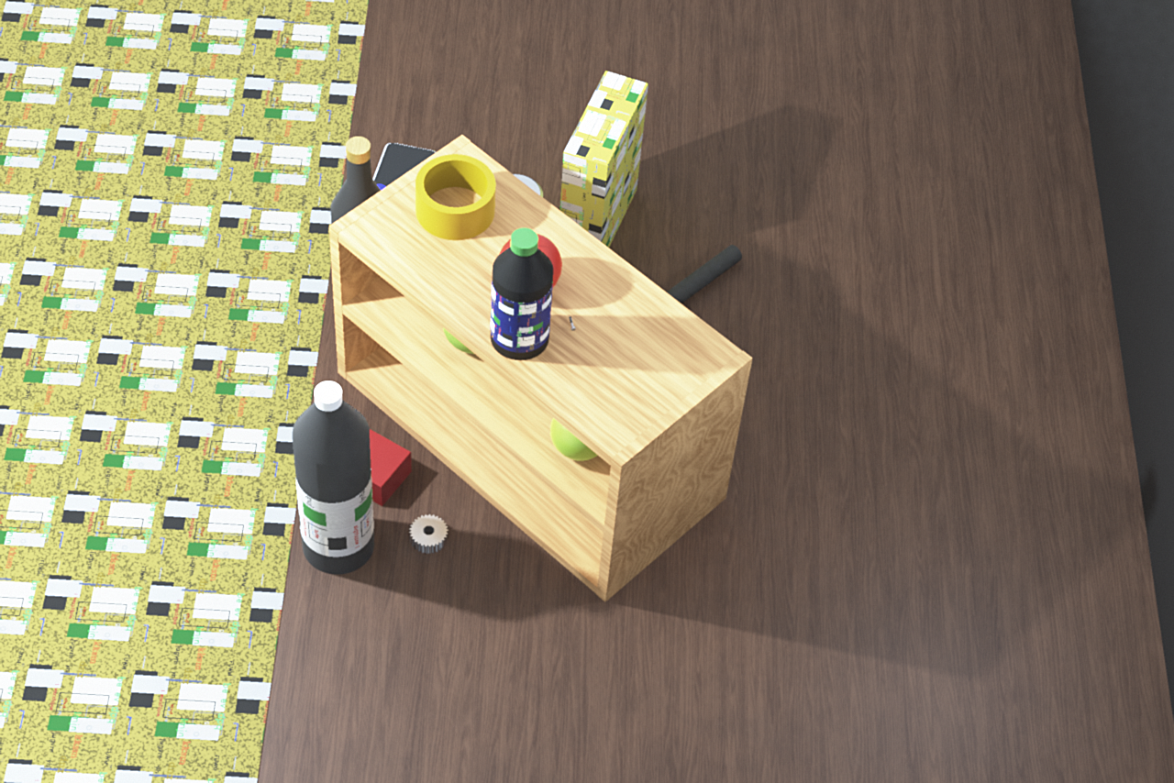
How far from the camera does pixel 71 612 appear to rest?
3.573 metres

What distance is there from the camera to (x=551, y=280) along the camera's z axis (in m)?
2.384

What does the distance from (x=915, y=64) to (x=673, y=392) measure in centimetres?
97.8

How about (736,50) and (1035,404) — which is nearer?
(1035,404)

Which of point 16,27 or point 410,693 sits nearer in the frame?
point 410,693

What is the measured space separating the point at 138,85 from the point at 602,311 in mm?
2077

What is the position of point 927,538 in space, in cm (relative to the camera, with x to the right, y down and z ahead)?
(42.6, 18.4, 269.3)

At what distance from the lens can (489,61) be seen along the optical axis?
315.5cm

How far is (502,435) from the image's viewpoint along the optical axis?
101.00 inches

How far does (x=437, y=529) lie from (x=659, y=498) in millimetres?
293

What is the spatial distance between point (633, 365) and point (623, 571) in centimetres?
27.7

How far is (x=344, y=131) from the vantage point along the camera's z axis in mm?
4261

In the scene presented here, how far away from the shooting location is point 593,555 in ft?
8.640

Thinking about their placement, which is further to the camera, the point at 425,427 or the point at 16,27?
the point at 16,27

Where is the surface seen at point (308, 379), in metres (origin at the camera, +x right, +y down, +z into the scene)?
(-0.503, -0.022, 3.890)

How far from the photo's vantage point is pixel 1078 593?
104.59 inches

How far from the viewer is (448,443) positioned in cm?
272.2
